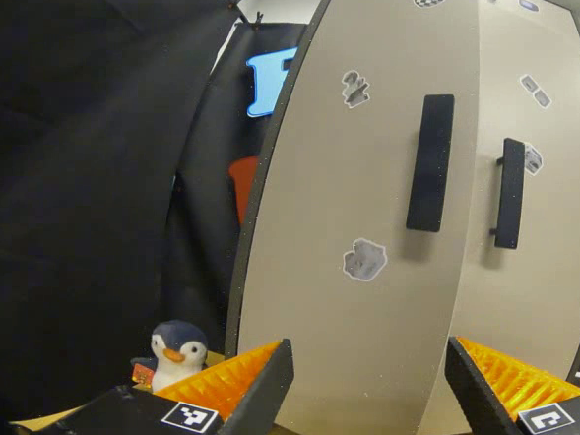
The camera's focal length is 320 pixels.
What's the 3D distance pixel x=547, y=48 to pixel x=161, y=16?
Around 107.9 centimetres.

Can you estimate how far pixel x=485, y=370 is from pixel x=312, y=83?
Around 46.8 centimetres.

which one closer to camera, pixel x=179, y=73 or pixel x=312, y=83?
Pixel x=312, y=83.

